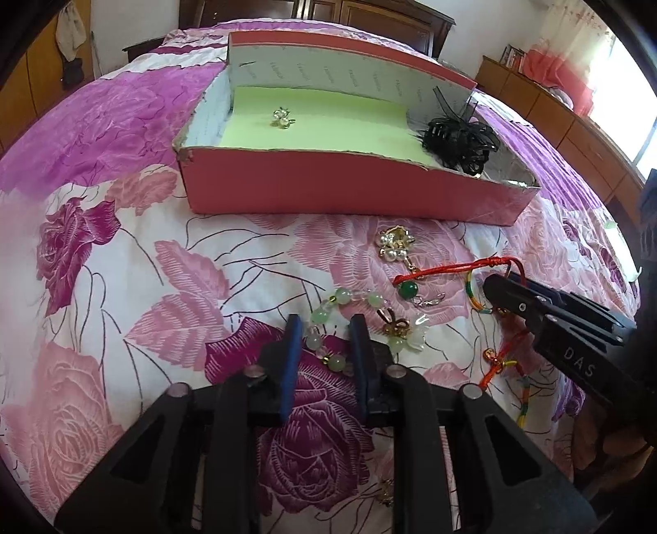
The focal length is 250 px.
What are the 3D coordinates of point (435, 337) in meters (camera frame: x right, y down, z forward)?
(0.056, 0.038, 0.115)

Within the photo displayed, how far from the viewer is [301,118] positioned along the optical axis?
0.702 ft

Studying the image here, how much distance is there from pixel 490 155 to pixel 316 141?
0.193 meters

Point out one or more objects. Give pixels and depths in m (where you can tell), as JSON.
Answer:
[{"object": "gold charm", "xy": [493, 360], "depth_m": 0.112}, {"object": "pink box", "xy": [349, 189], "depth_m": 0.133}, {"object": "green bead bracelet", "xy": [341, 297]}]

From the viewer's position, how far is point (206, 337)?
0.094 meters

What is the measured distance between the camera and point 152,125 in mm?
180

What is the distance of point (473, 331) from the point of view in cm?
12.1

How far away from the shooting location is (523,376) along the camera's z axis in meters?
0.105

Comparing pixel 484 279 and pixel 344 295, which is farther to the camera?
pixel 484 279

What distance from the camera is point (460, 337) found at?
0.117 metres

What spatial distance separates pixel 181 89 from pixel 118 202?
0.200 m

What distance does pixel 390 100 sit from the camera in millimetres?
234

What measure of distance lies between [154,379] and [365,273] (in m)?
0.112

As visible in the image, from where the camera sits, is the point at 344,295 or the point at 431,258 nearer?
the point at 344,295

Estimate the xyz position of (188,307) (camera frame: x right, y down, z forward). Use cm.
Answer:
(-6.0, 2.0, 9.8)

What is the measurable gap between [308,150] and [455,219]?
12.3 cm

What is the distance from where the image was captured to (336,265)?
130 millimetres

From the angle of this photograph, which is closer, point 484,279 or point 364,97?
point 484,279
